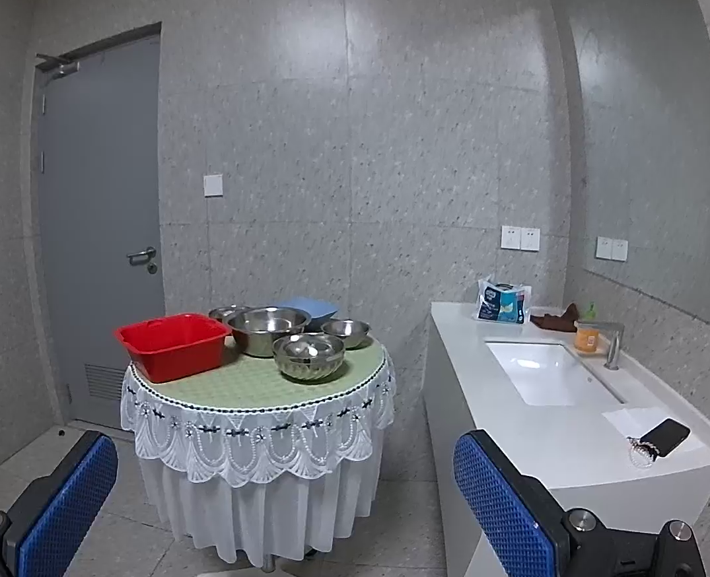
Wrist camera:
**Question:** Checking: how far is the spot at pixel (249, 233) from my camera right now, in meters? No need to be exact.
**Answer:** Roughly 1.6 metres from the viewpoint.

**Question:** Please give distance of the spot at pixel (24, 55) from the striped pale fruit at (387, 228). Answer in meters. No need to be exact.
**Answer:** I don't see the striped pale fruit anywhere in the frame.

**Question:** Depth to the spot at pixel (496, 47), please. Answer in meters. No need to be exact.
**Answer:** About 1.3 metres.

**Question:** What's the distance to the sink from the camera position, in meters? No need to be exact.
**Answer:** It's roughly 1.0 metres from the lens.

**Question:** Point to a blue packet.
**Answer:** (501, 302)

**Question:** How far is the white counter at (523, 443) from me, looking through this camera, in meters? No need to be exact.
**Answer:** Its depth is about 0.7 metres.

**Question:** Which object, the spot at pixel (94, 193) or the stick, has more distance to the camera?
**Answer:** There isn't a stick in this view.

